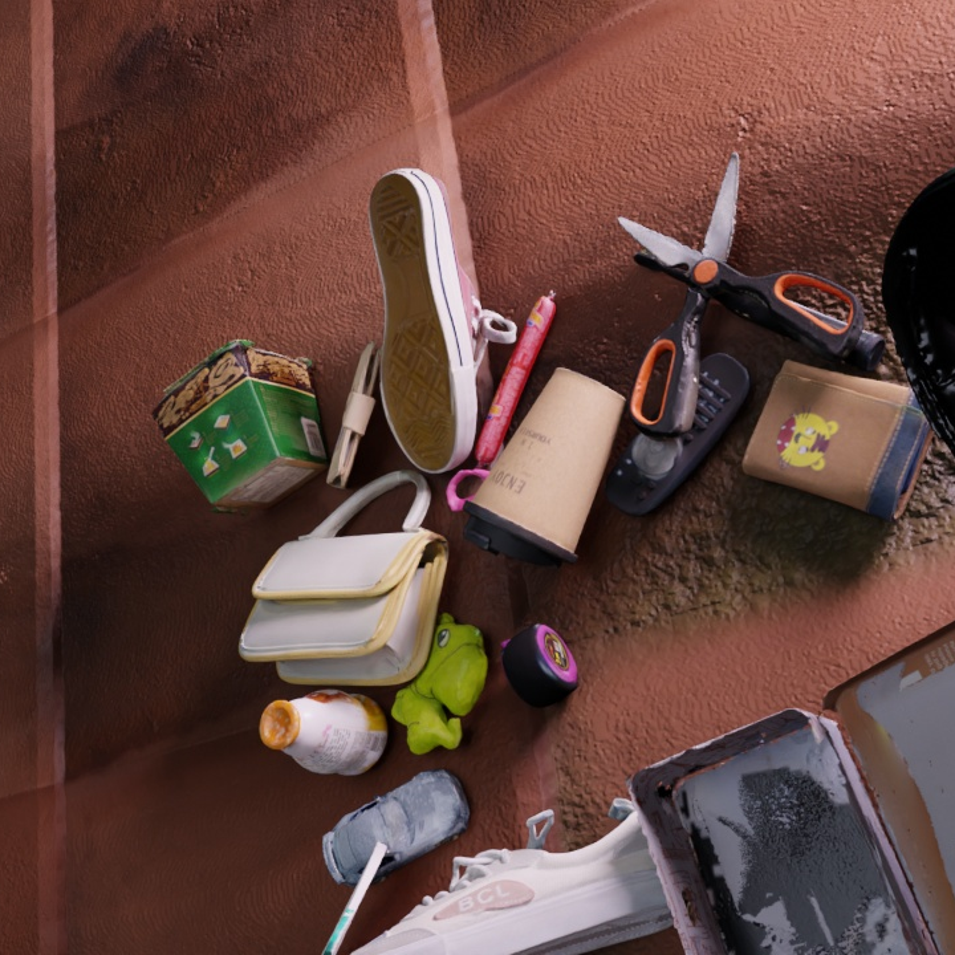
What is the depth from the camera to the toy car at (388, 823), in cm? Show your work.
Edges: (326, 866), (463, 789)
Physical size across the line of sight ≈ 11.8 cm
Size in pixels = √((463 − 326)² + (866 − 789)²) = 157 px
Focal length ≈ 1220 px
Distance from the camera = focal length × physical size ÷ size in pixels = 1220 × 11.8 ÷ 157 = 91.7 cm
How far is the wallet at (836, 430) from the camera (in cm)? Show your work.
Edges: (761, 410), (923, 462)
Physical size across the line of sight ≈ 11.5 cm
Size in pixels = √((923 − 761)² + (462 − 410)²) = 170 px
Distance from the camera = focal length × physical size ÷ size in pixels = 1220 × 11.5 ÷ 170 = 82.5 cm
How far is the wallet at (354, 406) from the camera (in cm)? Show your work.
Edges: (378, 346), (334, 487)
Physical size across the line of sight ≈ 12.3 cm
Size in pixels = √((378 − 334)² + (487 − 346)²) = 148 px
Distance from the camera = focal length × physical size ÷ size in pixels = 1220 × 12.3 ÷ 148 = 101.4 cm
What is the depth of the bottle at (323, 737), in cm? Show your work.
Edges: (259, 732), (387, 732)
Physical size across the line of sight ≈ 9.7 cm
Size in pixels = 387 − 259 = 128 px
Distance from the camera = focal length × physical size ÷ size in pixels = 1220 × 9.7 ÷ 128 = 92.5 cm
